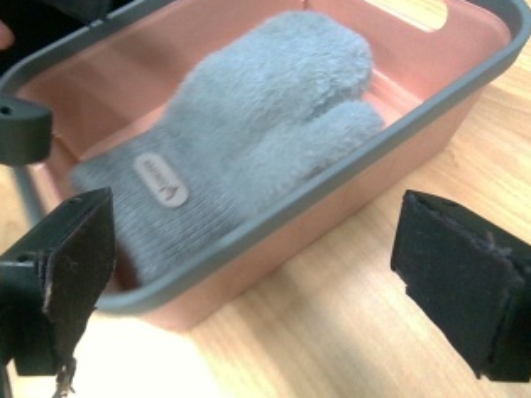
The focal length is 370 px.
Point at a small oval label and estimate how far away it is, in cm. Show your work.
Pixel: (164, 183)
Edge pixels: (149, 188), (173, 169)
Size in pixels = √((173 − 149)² + (188 − 169)²) = 31 px
Physical size ≈ 1.6 cm
Distance = focal length × physical size / size in pixels = 370 × 1.6 / 31 = 19.1 cm
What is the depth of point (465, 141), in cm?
25.3
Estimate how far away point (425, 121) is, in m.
0.173
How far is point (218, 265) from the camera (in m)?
0.151
